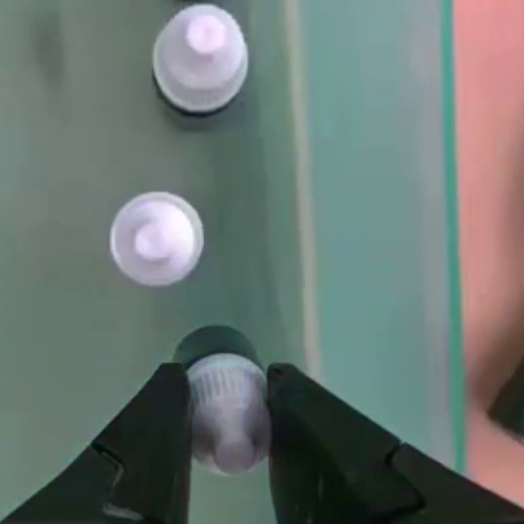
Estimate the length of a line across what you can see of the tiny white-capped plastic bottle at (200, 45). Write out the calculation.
Physical size ≈ 2.1 cm
Edge pixels: (200, 4), (200, 116)
Apparent size = 116 − 4 = 112 px
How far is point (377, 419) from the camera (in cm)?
15.6
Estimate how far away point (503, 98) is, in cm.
14.9
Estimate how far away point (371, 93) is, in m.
0.148
